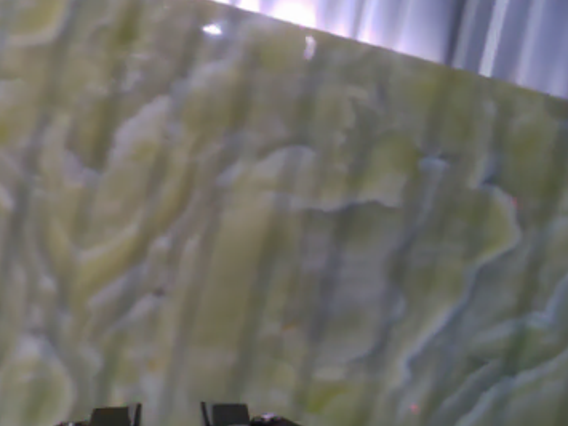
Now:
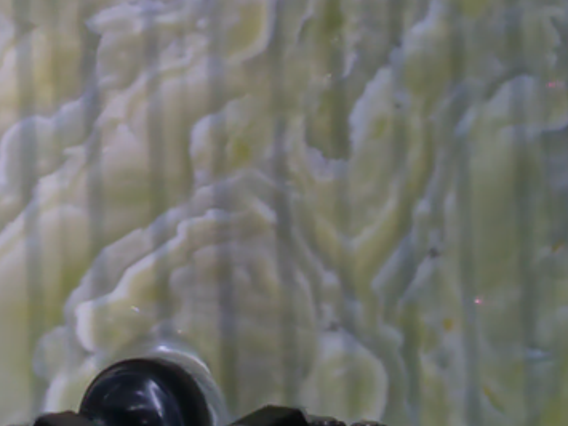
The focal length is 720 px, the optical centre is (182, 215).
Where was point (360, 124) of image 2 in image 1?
[125, 142]
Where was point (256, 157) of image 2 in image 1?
[11, 143]
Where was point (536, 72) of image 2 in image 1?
[319, 147]
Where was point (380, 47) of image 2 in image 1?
[165, 73]
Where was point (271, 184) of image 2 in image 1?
[17, 173]
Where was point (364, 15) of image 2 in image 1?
[161, 37]
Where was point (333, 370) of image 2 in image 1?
[22, 373]
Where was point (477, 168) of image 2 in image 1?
[228, 222]
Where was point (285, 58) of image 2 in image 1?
[70, 55]
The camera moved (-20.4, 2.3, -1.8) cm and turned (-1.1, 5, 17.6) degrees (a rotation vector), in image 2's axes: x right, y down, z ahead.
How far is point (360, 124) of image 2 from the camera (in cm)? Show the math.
Match in image 1: (125, 142)
Lens distortion: small
With the camera's turn undone = (125, 142) rotated by (1.1, -5, -17.6) degrees = (40, 158)
Parallax in x = 40 − 360 = -320 px
Pixels from centre = 40 − 182 = -142 px
Depth = (focal length × move right − pixels from centre × move ahead) ÷ parallax = (720 × (-20.4) − (-142) × (-1.8)) ÷ (-320) = (-14688 − 255.6) ÷ (-320) = -14943.6 ÷ (-320) = 46.7 cm
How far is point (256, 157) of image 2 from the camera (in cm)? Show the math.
Match in image 1: (11, 143)
Lens distortion: small
With the camera's turn undone = (11, 143) rotated by (1.1, -5, -17.6) degrees = (-73, 194)
Parallax in x = -73 − 256 = -329 px
Pixels from centre = -73 − 182 = -255 px
Depth = (focal length × move right − pixels from centre × move ahead) ÷ parallax = (720 × (-20.4) − (-255) × (-1.8)) ÷ (-329) = (-14688 − 459) ÷ (-329) = -15147 ÷ (-329) = 46.0 cm
